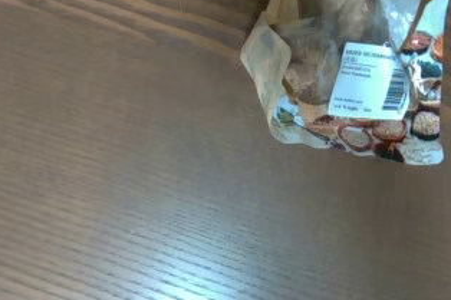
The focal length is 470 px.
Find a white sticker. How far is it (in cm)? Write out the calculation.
Pixel: (371, 85)
Endpoints: (367, 117), (375, 45)
Apparent size = √((375 − 367)² + (117 − 45)²) = 72 px
True size ≈ 4.0 cm
Depth = focal length × true size ÷ apparent size = 470 × 4.0 ÷ 72 = 26.1 cm
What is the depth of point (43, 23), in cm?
28.9
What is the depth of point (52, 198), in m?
0.299
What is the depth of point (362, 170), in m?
0.288
